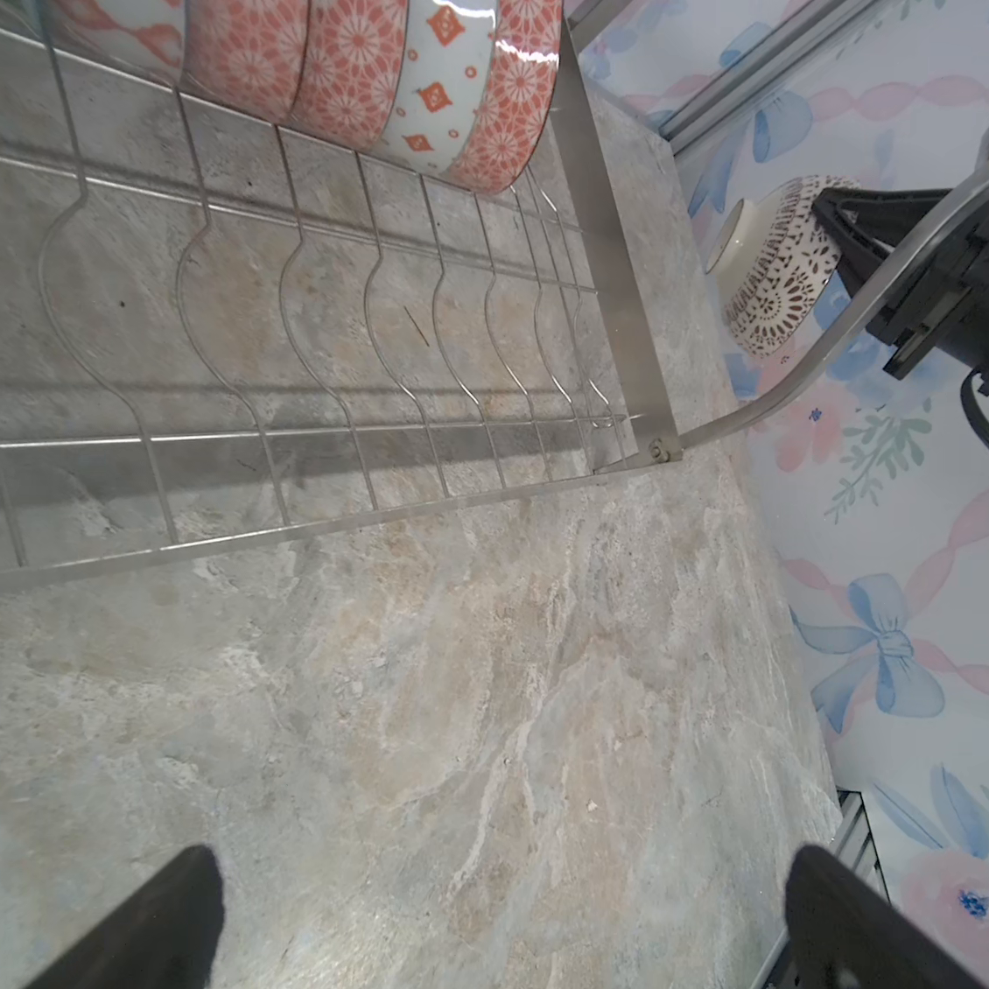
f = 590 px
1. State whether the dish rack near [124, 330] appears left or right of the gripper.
Left
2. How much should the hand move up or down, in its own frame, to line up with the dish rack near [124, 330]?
Up by 5.3 cm
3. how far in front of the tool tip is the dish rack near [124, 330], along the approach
17.7 cm
